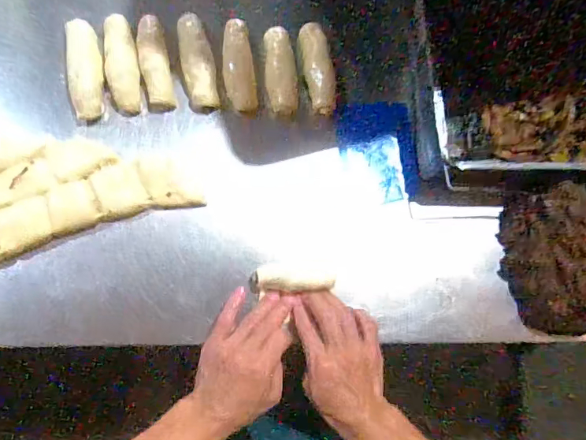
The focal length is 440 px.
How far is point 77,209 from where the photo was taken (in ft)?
1.482

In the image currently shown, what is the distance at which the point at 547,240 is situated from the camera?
50.5 cm

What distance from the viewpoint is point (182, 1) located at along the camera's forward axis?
560mm

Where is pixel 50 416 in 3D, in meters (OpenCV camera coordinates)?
(-0.257, 0.208, 0.429)

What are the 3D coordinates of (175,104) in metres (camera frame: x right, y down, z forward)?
(-0.134, -0.128, 0.501)

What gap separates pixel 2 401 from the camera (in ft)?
1.380

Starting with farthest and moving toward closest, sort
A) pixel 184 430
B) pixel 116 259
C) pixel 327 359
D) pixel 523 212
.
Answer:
pixel 523 212 → pixel 116 259 → pixel 327 359 → pixel 184 430

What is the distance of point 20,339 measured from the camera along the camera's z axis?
0.449 meters

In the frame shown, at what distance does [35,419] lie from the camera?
1.392 ft

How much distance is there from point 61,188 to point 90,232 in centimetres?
5.4

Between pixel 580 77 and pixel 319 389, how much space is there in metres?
0.453

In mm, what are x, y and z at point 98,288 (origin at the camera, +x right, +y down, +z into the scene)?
(-216, 75, 467)

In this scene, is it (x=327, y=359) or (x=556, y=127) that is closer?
(x=327, y=359)

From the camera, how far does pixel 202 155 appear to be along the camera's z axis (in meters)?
0.502

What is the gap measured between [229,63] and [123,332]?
32.1cm

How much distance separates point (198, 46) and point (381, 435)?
1.450 ft

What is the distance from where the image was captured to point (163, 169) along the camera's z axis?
0.469 metres

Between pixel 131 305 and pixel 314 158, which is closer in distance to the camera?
pixel 131 305

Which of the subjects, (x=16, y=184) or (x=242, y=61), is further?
(x=242, y=61)

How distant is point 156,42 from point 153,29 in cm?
1.6

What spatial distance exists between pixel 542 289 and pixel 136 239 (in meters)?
0.449

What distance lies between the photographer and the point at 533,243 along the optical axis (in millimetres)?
513

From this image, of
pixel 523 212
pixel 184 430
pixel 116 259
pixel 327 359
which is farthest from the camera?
pixel 523 212
